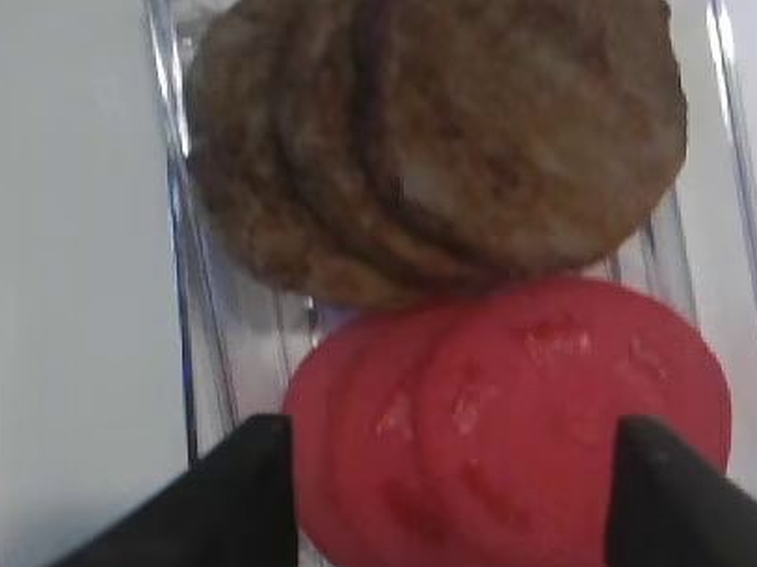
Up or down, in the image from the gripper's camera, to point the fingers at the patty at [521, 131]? Up.
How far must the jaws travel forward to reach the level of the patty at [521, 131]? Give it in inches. 4.3 inches.
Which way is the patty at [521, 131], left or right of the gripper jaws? Right.
